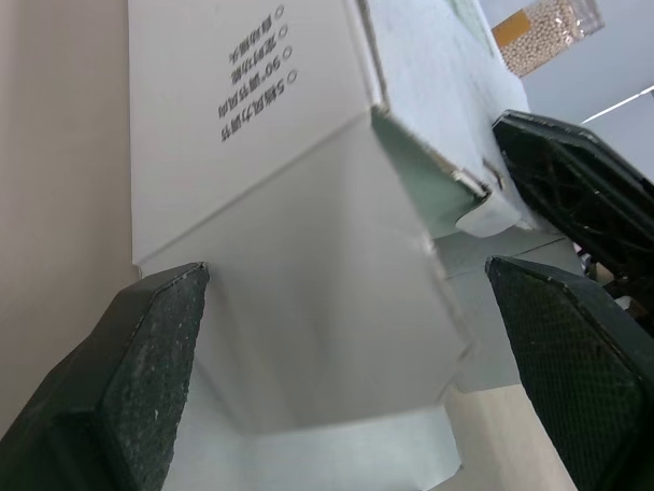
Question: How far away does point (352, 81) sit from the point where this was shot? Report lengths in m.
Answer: 0.075

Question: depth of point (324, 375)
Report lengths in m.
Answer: 0.093

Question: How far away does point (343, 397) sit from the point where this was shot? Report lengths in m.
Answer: 0.092

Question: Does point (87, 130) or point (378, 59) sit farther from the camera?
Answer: point (87, 130)

